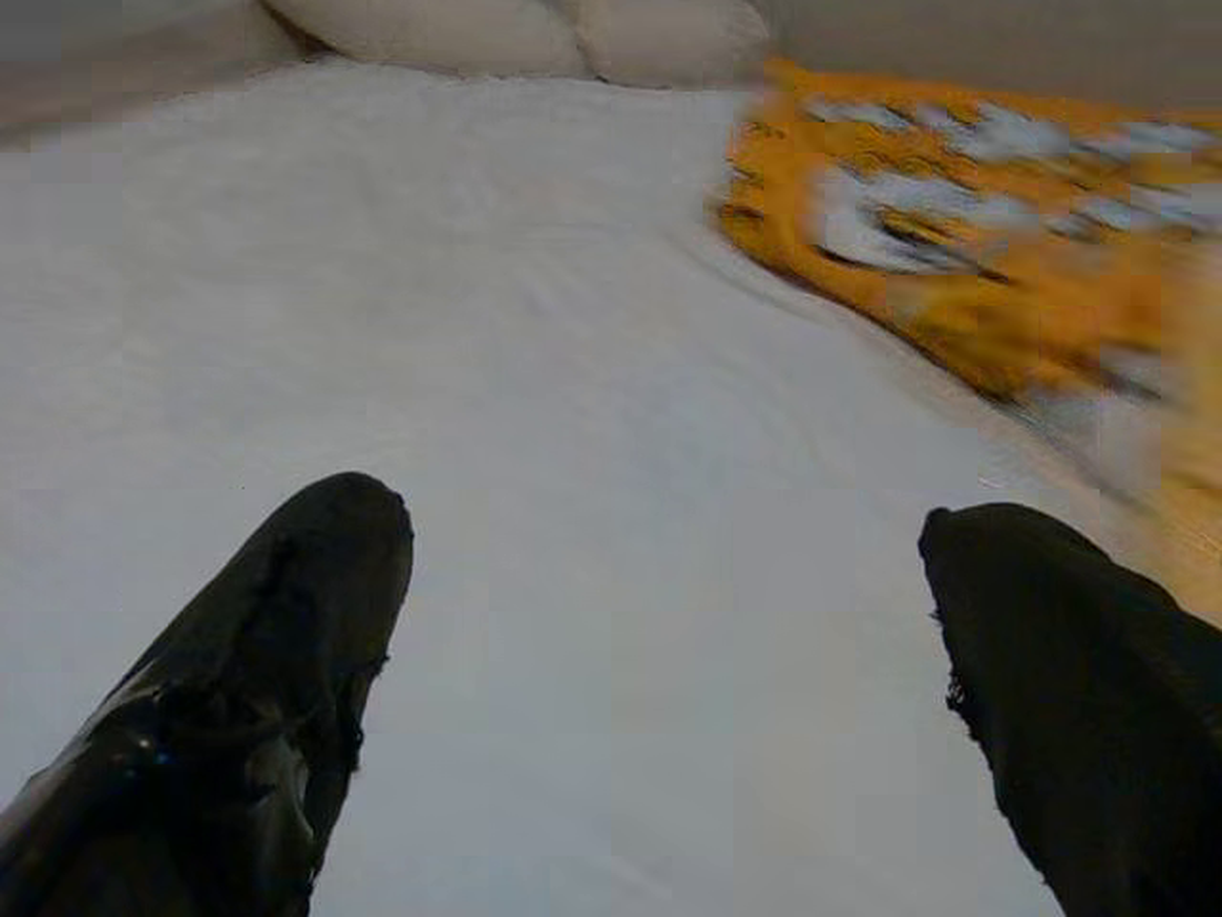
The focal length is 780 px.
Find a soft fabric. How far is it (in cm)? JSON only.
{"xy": [642, 42], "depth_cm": 106.7}
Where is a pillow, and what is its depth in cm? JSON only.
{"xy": [531, 39], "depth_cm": 109.7}
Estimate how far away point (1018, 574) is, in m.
0.08
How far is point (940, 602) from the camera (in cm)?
10.0
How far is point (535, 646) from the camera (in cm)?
31.4
